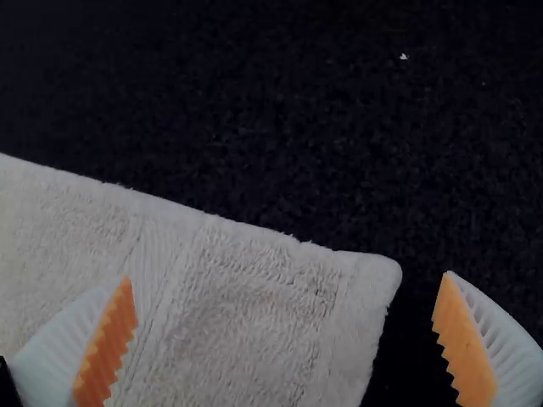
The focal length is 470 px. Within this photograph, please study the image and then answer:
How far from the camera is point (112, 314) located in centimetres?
10.5

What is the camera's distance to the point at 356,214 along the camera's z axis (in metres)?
0.134

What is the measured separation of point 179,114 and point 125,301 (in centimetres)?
7.0

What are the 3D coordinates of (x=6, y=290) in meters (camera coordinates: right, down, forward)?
(-0.104, 0.030, 0.149)

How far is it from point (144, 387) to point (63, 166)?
0.088 metres

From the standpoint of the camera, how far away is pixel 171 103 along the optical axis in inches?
6.25

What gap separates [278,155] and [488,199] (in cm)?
6.6

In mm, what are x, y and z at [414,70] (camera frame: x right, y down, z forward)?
(46, -47, 145)

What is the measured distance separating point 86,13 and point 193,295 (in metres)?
0.146

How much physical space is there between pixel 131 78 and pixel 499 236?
0.142 m

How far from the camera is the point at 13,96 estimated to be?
0.181 metres

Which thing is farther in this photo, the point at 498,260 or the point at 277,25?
the point at 277,25

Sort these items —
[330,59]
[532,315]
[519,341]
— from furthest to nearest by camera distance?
[330,59], [532,315], [519,341]

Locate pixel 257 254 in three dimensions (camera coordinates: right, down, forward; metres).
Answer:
(-0.006, 0.012, 0.134)

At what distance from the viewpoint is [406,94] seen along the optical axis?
14.3 cm

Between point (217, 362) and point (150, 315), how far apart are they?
0.083 feet

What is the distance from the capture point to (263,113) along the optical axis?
15.0cm

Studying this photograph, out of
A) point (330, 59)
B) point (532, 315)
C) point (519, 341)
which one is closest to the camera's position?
point (519, 341)

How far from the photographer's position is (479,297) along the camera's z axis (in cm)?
10.5

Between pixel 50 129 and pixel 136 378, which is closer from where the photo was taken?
pixel 136 378

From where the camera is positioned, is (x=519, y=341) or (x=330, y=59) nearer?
(x=519, y=341)

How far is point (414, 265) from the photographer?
12.7 centimetres

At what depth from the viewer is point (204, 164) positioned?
14.8cm
